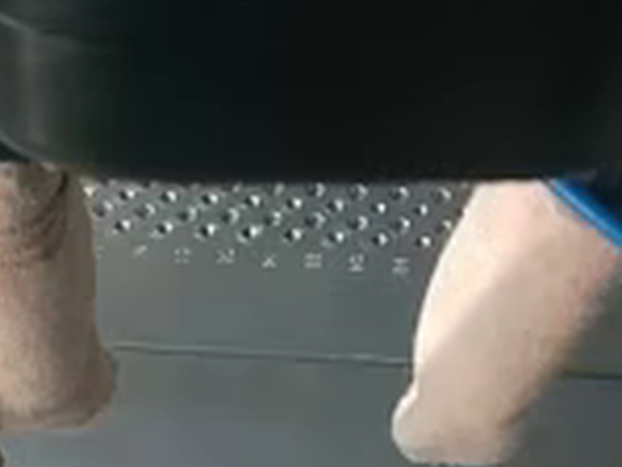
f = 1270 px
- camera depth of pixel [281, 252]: 22.7 inches.
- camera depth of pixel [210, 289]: 22.0 inches.
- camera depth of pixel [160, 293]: 21.9 inches.
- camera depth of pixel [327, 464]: 19.8 inches.
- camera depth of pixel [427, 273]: 22.7 inches.
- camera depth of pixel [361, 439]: 20.1 inches.
